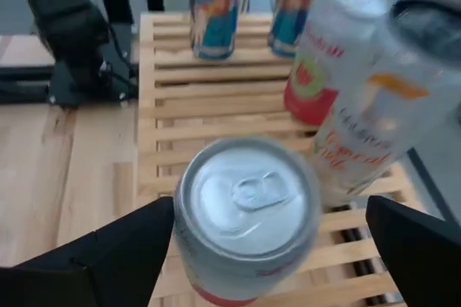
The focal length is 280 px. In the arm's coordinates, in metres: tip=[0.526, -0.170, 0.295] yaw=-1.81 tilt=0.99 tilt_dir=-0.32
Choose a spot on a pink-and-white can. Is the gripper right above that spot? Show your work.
Pink-and-white can: at (248, 221)
Going straight down, the gripper lands at: (273, 205)
Offset right in the image ≈ -0.010 m
Offset up in the image ≈ -0.006 m
Image right, in the arm's axes = (cos(yaw), sin(yaw)) = (cos(-1.81), sin(-1.81)) = (-0.237, -0.972)
Image up, in the arm's axes = (-sin(yaw), cos(yaw)) = (0.972, -0.237)
Move = offset right × image right + offset up × image up = -0.010 × (-0.237, -0.972) + (-0.006) × (0.972, -0.237) = (-0.003, 0.011) m
Goal = tip + move = (0.526, -0.170) + (-0.003, 0.011) = (0.523, -0.159) m
Length of the move = √((-0.003)² + 0.011²) = 0.011 m
Lined up (within 0.02 m)? 0.011 < 0.02, so yes
